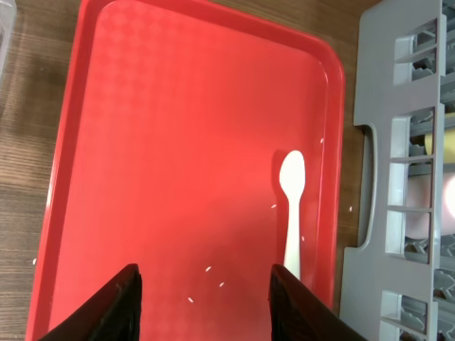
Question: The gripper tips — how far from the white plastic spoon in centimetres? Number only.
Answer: 26

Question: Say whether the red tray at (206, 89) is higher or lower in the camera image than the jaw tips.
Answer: higher

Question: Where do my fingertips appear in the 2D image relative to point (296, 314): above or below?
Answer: above

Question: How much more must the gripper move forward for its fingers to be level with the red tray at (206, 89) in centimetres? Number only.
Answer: 26

